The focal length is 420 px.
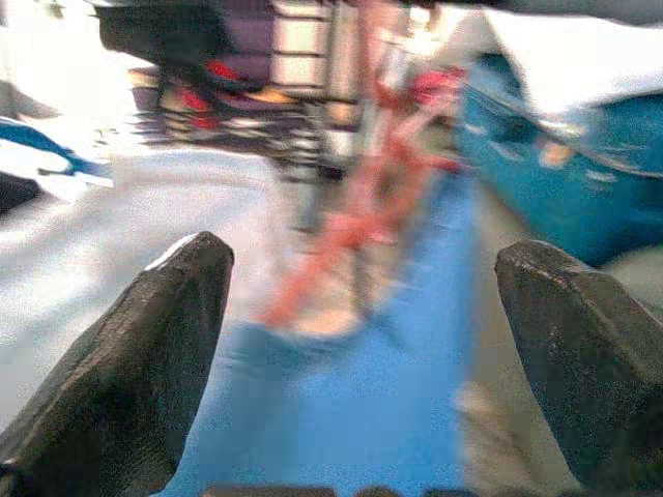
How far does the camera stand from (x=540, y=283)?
8.2cm

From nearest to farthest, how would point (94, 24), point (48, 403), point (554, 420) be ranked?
point (48, 403) < point (554, 420) < point (94, 24)

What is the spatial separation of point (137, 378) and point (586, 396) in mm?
71

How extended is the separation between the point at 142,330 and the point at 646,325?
0.08m

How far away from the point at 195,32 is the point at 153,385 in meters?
0.98

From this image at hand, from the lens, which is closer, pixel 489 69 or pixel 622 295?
pixel 622 295

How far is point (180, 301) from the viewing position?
0.07 m

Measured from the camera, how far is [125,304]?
69 mm

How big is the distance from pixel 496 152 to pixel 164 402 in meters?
0.93

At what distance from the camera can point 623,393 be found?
61 millimetres

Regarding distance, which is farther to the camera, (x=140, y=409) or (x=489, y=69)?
(x=489, y=69)

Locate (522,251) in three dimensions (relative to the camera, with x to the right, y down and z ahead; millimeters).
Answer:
(42, 1, 93)

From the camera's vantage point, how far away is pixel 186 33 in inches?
34.65

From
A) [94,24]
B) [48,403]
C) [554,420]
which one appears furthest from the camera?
[94,24]

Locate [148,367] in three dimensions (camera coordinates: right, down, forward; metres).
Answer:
(-0.027, 0.018, 0.063)

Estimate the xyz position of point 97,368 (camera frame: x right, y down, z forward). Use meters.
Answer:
(-0.032, 0.017, 0.058)

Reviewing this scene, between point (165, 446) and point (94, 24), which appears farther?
point (94, 24)

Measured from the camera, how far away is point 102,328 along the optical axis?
0.214 ft

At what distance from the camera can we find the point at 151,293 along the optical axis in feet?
0.23

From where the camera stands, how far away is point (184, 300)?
7.4cm

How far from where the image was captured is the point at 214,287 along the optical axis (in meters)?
0.09

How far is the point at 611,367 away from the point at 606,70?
2.060 feet
